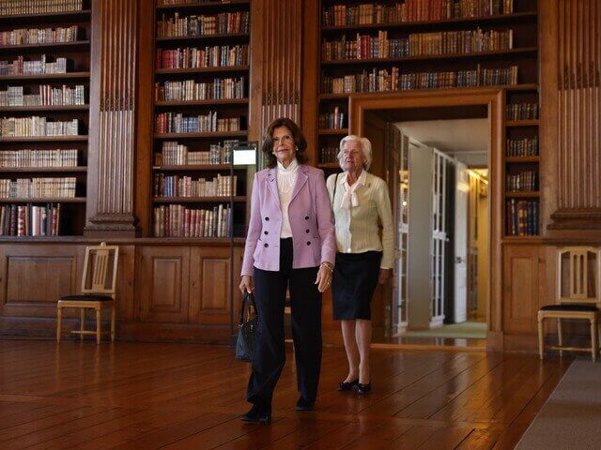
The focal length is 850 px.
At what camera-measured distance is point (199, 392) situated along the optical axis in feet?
14.9

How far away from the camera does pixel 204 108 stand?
28.0ft

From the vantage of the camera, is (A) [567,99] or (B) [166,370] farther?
(A) [567,99]

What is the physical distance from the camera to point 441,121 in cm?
971

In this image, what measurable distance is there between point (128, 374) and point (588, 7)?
4845 millimetres

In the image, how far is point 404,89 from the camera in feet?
25.6

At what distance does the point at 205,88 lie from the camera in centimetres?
832

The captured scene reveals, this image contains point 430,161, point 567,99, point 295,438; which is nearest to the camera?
point 295,438

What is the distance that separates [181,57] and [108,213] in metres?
1.68

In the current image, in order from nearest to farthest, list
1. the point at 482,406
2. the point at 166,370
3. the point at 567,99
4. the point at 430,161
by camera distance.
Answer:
1. the point at 482,406
2. the point at 166,370
3. the point at 567,99
4. the point at 430,161

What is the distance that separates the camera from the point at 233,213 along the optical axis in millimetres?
7882

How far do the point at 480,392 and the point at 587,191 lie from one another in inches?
122

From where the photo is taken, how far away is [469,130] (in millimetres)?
10449

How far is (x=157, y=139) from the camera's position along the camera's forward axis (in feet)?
28.1

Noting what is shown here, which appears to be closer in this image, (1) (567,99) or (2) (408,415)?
(2) (408,415)

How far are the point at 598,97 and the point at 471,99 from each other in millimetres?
1088

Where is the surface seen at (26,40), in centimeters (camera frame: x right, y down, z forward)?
(-279, -188, 876)

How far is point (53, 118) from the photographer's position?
8859 mm

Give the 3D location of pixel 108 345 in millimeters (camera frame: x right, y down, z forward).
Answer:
(-1685, 1059, 7528)

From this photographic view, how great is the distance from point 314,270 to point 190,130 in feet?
16.0

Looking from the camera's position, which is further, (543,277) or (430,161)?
(430,161)

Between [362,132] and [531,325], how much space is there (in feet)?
7.63

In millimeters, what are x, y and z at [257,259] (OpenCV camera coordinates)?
(-186, 149, 3719)
